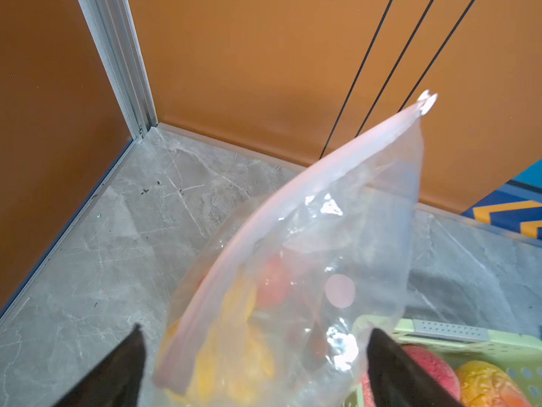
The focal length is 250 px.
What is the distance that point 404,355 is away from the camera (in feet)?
0.26

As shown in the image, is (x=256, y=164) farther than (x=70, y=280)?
Yes

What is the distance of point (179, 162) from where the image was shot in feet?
1.35

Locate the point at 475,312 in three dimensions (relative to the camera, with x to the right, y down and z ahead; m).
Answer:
(0.283, 0.141, 0.362)

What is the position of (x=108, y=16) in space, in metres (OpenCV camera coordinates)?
(-0.215, -0.232, 0.318)

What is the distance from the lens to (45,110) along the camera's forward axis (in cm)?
28.7

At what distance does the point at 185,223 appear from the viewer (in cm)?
35.7

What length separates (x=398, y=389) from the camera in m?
0.08

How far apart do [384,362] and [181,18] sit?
39.8 cm

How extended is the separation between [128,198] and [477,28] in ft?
1.53

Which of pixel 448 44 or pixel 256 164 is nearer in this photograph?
pixel 448 44

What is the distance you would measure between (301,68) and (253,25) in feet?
0.26

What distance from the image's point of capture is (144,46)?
365 millimetres

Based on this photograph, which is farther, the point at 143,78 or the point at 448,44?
the point at 143,78

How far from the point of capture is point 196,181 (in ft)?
1.30

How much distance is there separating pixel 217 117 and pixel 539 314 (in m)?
0.56

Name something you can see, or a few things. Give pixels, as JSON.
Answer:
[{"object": "clear zip-top bag", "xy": [352, 221]}]

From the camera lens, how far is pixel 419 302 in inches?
13.97
